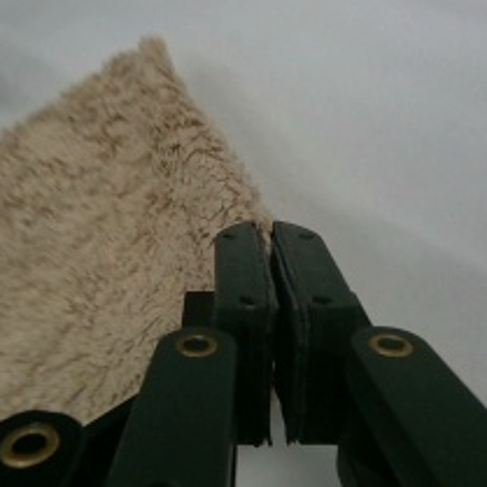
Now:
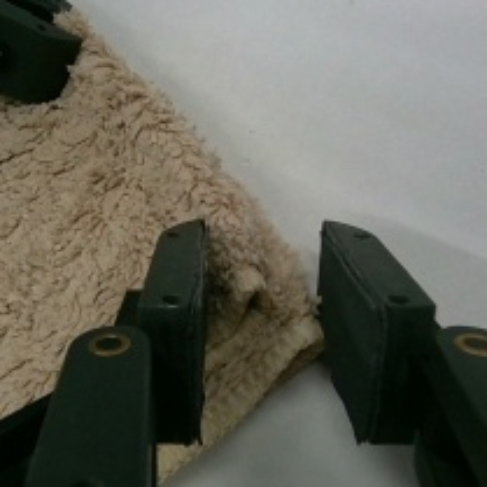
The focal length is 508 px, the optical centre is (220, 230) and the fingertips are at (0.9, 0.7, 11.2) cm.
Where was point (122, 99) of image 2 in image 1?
[181, 121]
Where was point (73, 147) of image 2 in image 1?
[133, 167]
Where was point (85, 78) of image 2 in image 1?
[148, 91]
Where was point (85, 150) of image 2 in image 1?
[143, 170]
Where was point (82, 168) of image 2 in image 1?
[140, 189]
